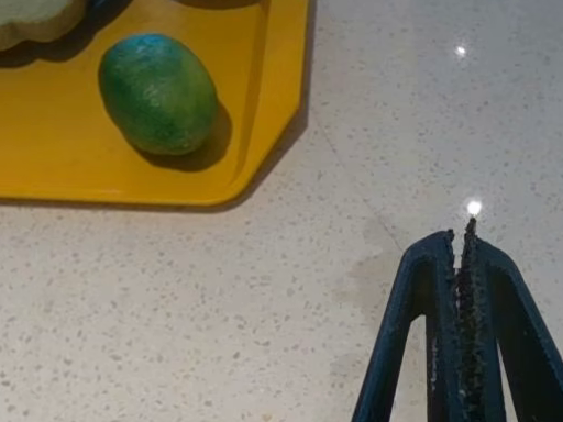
Move the lime, not the camera: which way, horizontally, gets it centred in the image?
A. right
B. left
A
Estimate the width of the lime: is it above 0.1 m?
A. No
B. Yes
A
